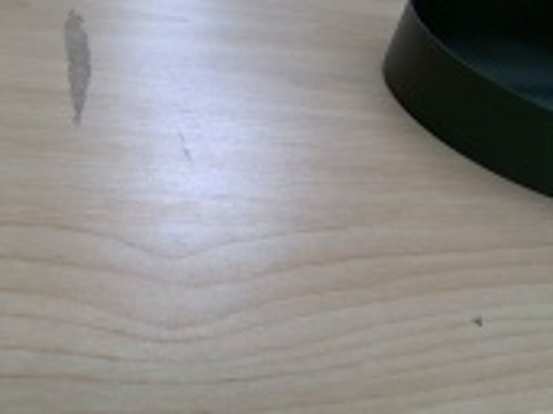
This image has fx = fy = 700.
3D dist the spot at (531, 21) to the spot at (270, 325): 28 cm
3D dist the spot at (315, 108) to the spot at (79, 185): 11 cm
3D dist the spot at (331, 185) to the spot at (21, 350): 12 cm
